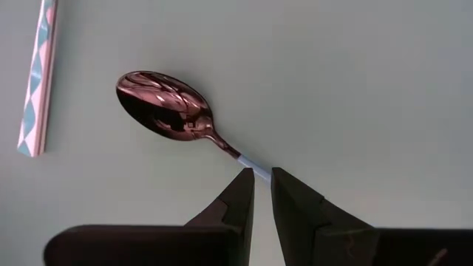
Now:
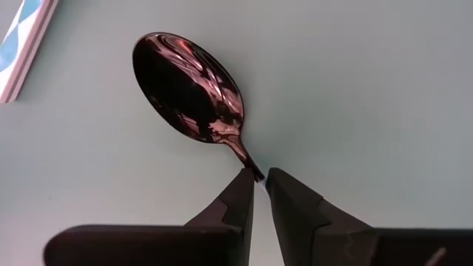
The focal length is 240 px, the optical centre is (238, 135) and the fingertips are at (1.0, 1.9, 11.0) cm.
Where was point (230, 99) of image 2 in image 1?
[191, 100]
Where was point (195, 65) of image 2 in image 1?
[152, 84]
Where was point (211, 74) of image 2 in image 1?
[168, 87]
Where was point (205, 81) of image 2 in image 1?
[167, 94]
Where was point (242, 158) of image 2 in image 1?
[222, 146]
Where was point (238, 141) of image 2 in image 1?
[213, 133]
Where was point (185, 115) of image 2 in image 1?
[165, 124]
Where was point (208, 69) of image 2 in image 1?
[164, 84]
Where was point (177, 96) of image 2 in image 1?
[155, 112]
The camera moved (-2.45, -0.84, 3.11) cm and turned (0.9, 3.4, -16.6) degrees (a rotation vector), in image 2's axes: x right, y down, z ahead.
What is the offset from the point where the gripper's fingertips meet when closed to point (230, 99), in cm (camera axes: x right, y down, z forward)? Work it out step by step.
In image 1: (191, 100)
Lens distortion: small
Corrected for the turn = (191, 100) rotated by (-0.9, -3.4, 16.6) degrees = (188, 89)
Shift in x = 188 - 230 = -42 px
Pixels from centre = 188 - 238 = -50 px
Depth = (focal length × move right - pixels from centre × move ahead) / shift = (240 × (-2.45) - (-50) × 3.11) / (-42) = (-588 - (-155.5)) / (-42) = -432.5 / (-42) = 10.3 cm
Right of the camera = (x - centre x) × depth / focal length = (230 - 238) × 10.3 / 240 = -0.3 cm
Down from the camera = (y - centre y) × depth / focal length = (99 - 135) × 10.3 / 240 = -1.5 cm
Offset = (right, down, depth) - fingertips = (-0.3, -1.5, 10.3) - (1.0, 1.9, 11.0) = (-1.3, -3.4, -0.7) cm
Between the fingers? no
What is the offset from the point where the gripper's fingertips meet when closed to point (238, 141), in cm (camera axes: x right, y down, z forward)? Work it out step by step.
In image 1: (213, 133)
Lens distortion: small
Corrected for the turn = (213, 133) rotated by (-0.9, -3.4, 16.6) degrees = (200, 128)
Shift in x = 200 - 238 = -38 px
Pixels from centre = 200 - 238 = -38 px
Depth = (focal length × move right - pixels from centre × move ahead) / shift = (240 × (-2.45) - (-38) × 3.11) / (-38) = (-588 - (-118.18)) / (-38) = -469.82 / (-38) = 12.4 cm
Right of the camera = (x - centre x) × depth / focal length = (238 - 238) × 12.4 / 240 = 0.0 cm
Down from the camera = (y - centre y) × depth / focal length = (141 - 135) × 12.4 / 240 = 0.3 cm
Offset = (right, down, depth) - fingertips = (0.0, 0.3, 12.4) - (1.0, 1.9, 11.0) = (-1.0, -1.6, 1.4) cm
Between the fingers? no
